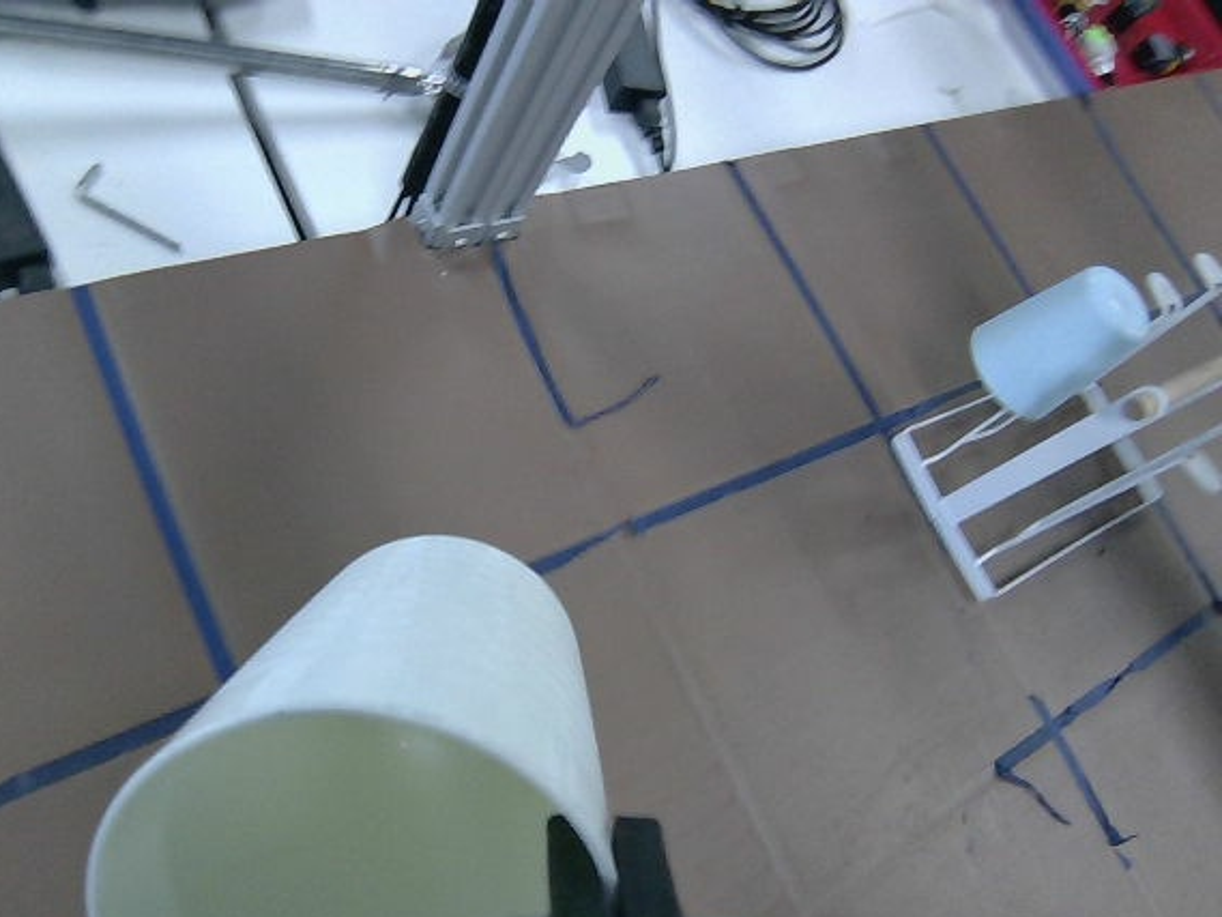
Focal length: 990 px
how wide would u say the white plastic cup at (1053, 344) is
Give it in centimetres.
6.6 cm

